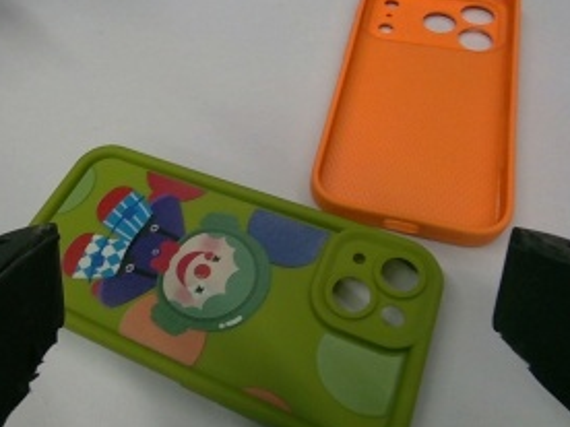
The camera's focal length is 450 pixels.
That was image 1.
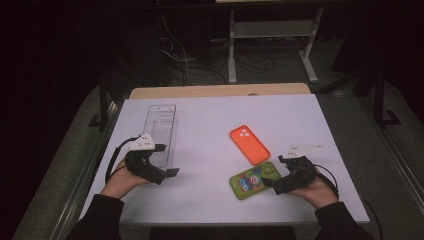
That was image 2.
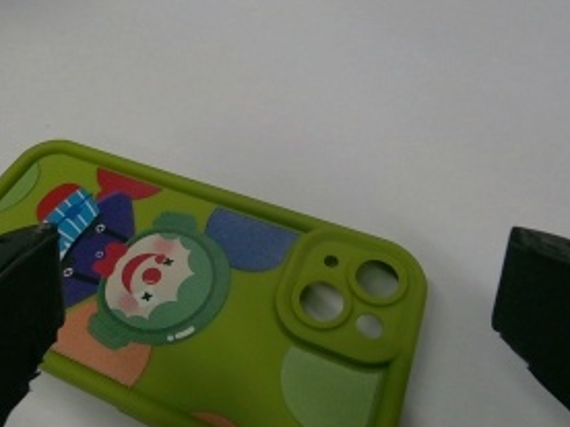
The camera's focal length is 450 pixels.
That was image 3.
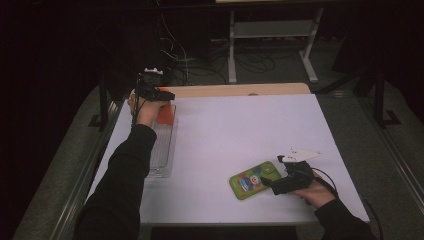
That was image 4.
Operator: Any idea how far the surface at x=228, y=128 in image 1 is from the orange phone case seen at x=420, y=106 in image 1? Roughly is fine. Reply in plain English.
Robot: Roughly 88 mm in a straight line.
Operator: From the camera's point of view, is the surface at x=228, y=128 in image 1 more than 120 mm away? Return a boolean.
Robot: True
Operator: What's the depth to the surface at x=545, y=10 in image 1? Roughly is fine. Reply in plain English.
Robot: Around 247 mm.
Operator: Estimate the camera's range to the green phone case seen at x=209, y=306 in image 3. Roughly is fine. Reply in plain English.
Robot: It's roughly 131 mm from the lens.
